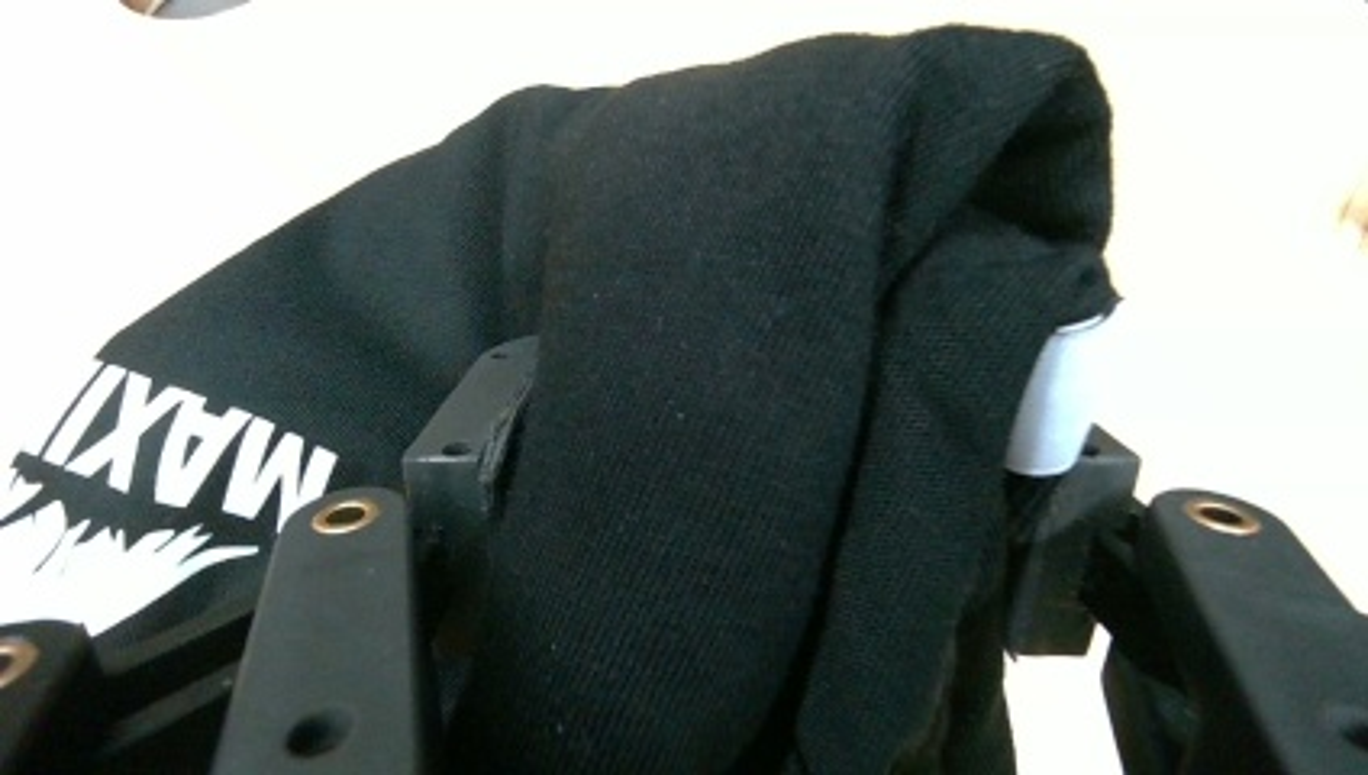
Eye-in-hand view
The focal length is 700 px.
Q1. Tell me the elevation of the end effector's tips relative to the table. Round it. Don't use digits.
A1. four centimetres

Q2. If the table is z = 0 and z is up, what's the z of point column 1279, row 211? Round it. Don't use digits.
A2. zero centimetres

